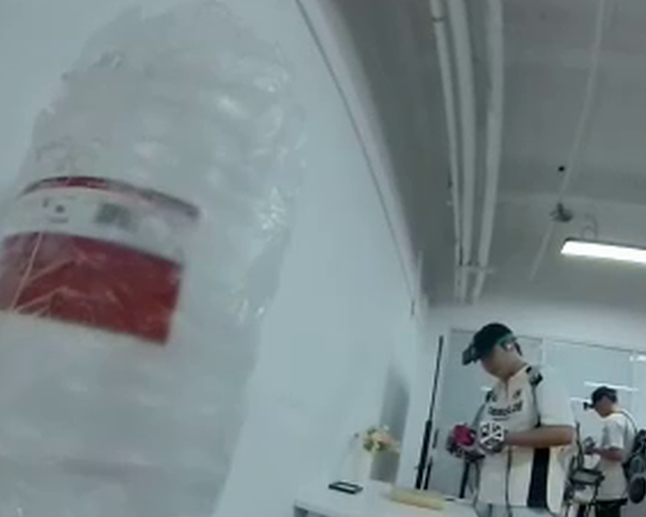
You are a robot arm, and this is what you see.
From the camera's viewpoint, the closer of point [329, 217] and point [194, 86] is point [194, 86].
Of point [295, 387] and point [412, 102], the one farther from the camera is point [412, 102].
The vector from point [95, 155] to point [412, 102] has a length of 275.6 centimetres.
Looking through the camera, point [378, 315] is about 193.0 centimetres away.
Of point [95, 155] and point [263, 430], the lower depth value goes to point [95, 155].
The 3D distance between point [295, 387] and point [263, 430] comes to 19.7 centimetres.
